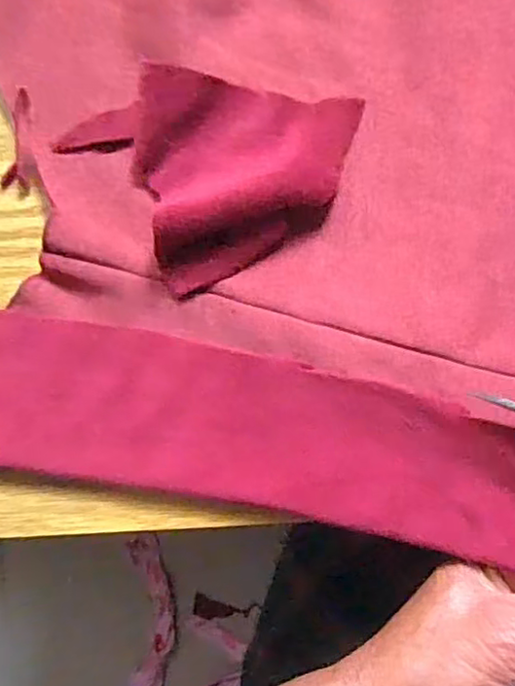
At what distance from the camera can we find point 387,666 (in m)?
0.23

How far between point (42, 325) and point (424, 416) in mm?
157

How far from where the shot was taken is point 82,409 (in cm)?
27.2

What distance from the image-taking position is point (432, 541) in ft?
0.81

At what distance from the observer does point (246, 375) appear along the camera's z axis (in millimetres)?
266

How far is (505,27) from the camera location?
274 mm

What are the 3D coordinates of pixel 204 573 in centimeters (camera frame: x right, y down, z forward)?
(-8.5, 36.7, 99.8)

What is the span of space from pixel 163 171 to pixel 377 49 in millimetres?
99

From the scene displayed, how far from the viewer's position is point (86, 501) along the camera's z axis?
0.28 meters

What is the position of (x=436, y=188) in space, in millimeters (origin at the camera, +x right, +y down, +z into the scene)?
(73, -61, 270)

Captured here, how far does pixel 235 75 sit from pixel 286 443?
14.6cm

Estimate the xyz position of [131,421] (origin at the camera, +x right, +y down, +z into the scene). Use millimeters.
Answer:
(-50, 33, 270)

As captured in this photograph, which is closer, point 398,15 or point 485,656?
point 485,656

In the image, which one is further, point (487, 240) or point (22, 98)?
point (22, 98)

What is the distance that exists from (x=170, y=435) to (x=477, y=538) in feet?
0.43

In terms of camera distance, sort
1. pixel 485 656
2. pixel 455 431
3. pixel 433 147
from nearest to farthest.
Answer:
pixel 485 656, pixel 455 431, pixel 433 147

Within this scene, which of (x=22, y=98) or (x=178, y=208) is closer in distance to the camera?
(x=178, y=208)

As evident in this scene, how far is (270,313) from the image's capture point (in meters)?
0.27

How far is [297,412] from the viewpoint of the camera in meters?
0.26

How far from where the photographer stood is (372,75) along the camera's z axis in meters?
0.28

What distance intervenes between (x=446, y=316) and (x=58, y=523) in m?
0.18

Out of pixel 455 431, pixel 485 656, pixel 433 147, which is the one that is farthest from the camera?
pixel 433 147

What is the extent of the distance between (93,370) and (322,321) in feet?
0.31
